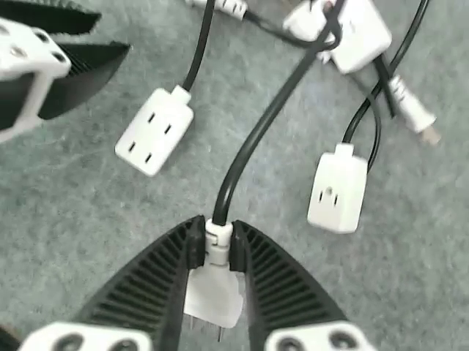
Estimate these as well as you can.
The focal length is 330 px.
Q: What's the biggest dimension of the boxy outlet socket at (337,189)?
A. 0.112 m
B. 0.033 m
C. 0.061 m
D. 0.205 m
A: C
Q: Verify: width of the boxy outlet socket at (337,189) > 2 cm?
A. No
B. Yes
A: B
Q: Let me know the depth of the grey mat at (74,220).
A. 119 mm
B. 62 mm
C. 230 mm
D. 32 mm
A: C
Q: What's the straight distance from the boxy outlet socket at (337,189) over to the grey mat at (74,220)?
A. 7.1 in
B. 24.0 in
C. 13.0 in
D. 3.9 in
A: A
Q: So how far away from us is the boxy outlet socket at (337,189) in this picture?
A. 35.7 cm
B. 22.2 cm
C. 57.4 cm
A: B
